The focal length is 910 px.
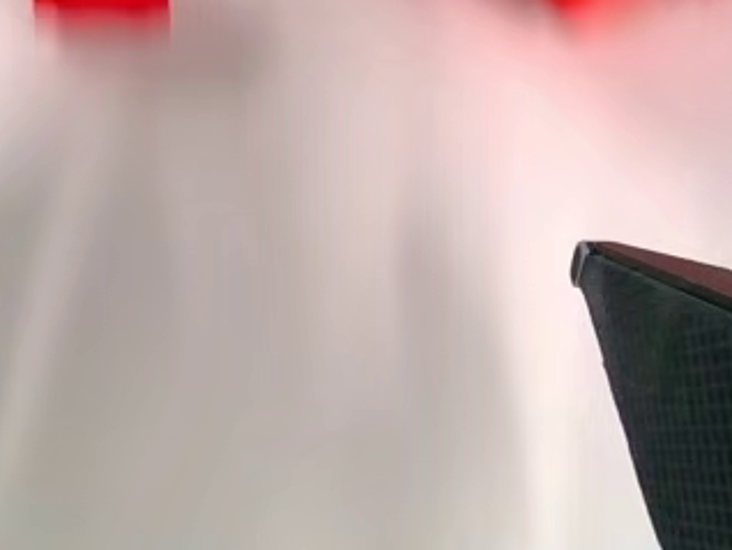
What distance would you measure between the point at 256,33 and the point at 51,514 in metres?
0.123

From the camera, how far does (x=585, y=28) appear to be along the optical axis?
0.802ft

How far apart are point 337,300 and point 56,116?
0.241ft

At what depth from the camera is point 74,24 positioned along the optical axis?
204 millimetres

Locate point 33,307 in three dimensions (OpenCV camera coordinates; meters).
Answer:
(-0.063, 0.006, 0.168)

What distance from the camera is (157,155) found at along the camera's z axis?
7.59 inches

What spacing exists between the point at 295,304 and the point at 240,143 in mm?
42

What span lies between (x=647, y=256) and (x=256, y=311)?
0.301ft

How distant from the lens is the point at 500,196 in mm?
206

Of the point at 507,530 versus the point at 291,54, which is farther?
the point at 291,54

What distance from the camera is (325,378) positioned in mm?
172

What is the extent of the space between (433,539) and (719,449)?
8.3cm

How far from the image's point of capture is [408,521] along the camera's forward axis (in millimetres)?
159

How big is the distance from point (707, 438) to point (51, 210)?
0.137m

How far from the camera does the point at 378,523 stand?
0.158 m

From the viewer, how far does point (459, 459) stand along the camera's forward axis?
0.547 feet

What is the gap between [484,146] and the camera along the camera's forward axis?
214 millimetres

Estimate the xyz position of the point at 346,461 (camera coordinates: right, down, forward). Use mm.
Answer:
(-4, 32, 163)

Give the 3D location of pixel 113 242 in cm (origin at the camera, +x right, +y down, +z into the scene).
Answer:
(-5.1, -0.6, 18.0)
